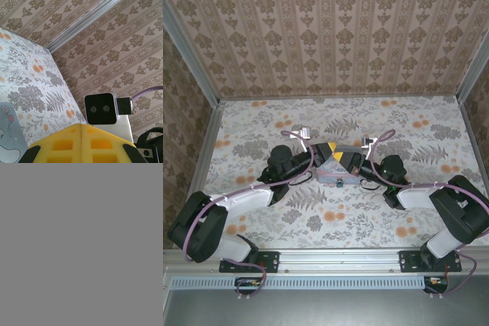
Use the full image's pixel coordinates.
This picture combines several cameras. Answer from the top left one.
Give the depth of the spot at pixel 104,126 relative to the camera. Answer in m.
0.179

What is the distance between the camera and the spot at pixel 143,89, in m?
0.648

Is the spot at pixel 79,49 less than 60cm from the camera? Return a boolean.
false

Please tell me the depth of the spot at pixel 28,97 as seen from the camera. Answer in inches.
16.3

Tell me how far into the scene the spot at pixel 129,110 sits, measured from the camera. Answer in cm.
17.3

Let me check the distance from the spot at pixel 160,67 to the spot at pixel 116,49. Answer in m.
0.231

